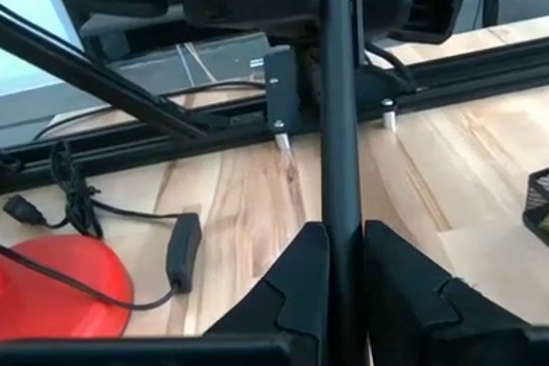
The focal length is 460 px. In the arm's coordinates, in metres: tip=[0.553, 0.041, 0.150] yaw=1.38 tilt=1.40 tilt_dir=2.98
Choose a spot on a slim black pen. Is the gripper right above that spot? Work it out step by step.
Slim black pen: pixel (337, 122)
Spot straight below the gripper: (345, 240)
Gap right in the picture ≈ 0.003 m
Gap up in the picture ≈ 0.017 m
Picture right, in the arm's axes = (cos(yaw), sin(yaw)) = (cos(1.38), sin(1.38)) = (0.190, 0.982)
Picture up, in the arm's axes = (-sin(yaw), cos(yaw)) = (-0.982, 0.190)
Move = gap right × picture right + gap up × picture up = 0.003 × (0.190, 0.982) + 0.017 × (-0.982, 0.190) = (-0.016, 0.006) m
New position = tip + move = (0.553, 0.041) + (-0.016, 0.006) = (0.537, 0.047) m
Length of the move = √((-0.016)² + 0.006²) = 0.017 m
Lined up (within 0.02 m)? 0.017 < 0.02, so yes
